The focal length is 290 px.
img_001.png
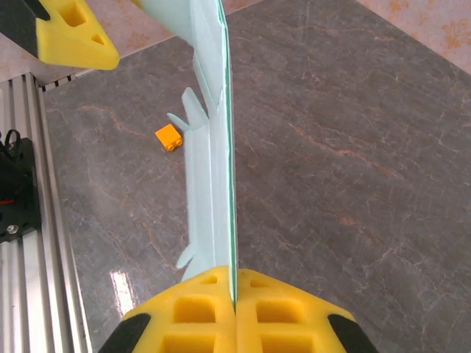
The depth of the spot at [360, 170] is 16.6 in.
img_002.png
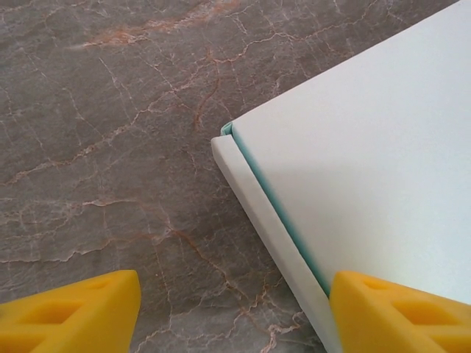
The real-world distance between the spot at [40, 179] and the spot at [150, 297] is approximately 2.9 in.
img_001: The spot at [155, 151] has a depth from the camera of 19.2 in.
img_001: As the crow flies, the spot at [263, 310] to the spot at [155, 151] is 17.6 in.
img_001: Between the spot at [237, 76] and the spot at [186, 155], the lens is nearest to the spot at [186, 155].
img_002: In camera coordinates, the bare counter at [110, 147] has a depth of 5.4 in.
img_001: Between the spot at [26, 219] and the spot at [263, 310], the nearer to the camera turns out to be the spot at [263, 310].
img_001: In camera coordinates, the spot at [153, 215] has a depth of 16.8 in.
